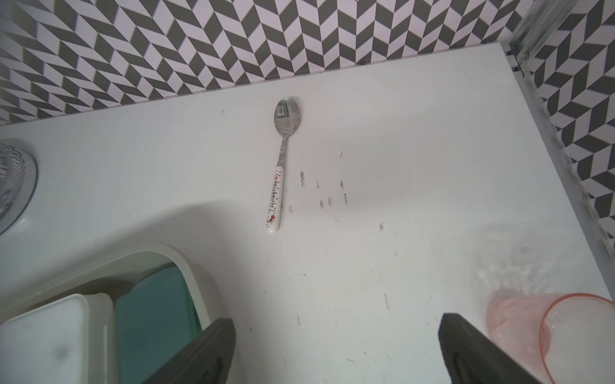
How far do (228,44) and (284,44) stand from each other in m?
0.080

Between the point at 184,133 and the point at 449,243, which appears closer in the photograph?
the point at 449,243

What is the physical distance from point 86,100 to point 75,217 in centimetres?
18.0

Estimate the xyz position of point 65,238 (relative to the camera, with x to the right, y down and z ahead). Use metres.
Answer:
(-0.344, 0.050, 0.291)

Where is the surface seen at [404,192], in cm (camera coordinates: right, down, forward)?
(10.9, -0.7, 27.3)

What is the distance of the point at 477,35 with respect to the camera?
335 mm

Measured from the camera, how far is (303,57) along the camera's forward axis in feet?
1.087

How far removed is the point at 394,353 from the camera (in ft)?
0.722

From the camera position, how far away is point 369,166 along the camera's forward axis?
289 millimetres

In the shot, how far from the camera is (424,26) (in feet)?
1.035

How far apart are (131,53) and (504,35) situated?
56.5 cm

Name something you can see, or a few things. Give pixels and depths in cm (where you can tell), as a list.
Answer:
- green case (156,312): 20.5 cm
- pink cup (519,328)

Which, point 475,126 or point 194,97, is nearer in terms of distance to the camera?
point 475,126

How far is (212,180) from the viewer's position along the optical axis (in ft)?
0.991

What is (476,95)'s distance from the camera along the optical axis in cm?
31.6

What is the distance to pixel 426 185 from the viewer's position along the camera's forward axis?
0.899 ft

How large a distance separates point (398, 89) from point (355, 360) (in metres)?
0.342
